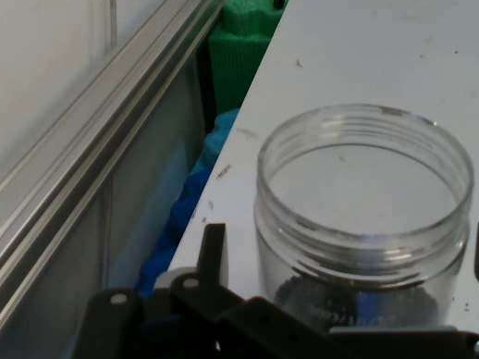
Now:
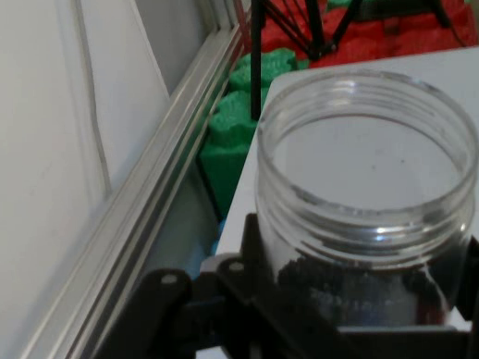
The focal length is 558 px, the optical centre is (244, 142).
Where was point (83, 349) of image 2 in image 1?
[78, 185]
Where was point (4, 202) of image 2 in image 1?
[5, 8]
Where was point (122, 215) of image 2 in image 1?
[129, 66]
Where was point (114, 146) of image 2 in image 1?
out of view
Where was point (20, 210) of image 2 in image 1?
[21, 25]
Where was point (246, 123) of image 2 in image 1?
[267, 10]
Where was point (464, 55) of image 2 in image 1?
out of view
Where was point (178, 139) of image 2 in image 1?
[194, 7]
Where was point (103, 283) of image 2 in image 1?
[105, 124]
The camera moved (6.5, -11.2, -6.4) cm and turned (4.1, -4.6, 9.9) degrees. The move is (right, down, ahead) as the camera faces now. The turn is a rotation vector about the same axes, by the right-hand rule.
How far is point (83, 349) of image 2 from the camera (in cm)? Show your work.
Match in image 1: (78, 185)
Lens distortion: small
With the camera's turn undone = (78, 185) rotated by (-4.1, 4.6, -9.9) degrees = (137, 248)
Shift in y = 248 - 349 = -101 px
Pixels from centre = 248 - 142 = 106 px
Depth = (focal length × move down - pixels from centre × move ahead) / shift = (558 × (-11.2) - 106 × (-6.4)) / (-101) = (-6249.6 - (-678.4)) / (-101) = -5571.2 / (-101) = 55.2 cm
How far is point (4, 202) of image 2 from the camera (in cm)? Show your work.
Match in image 1: (5, 8)
Lens distortion: small
With the camera's turn undone = (5, 8) rotated by (-4.1, 4.6, -9.9) degrees = (44, 90)
Shift in y = 90 - 202 = -112 px
Pixels from centre = 90 - 142 = -52 px
Depth = (focal length × move down - pixels from centre × move ahead) / shift = (558 × (-11.2) - (-52) × (-6.4)) / (-112) = (-6249.6 - 332.8) / (-112) = -6582.4 / (-112) = 58.8 cm
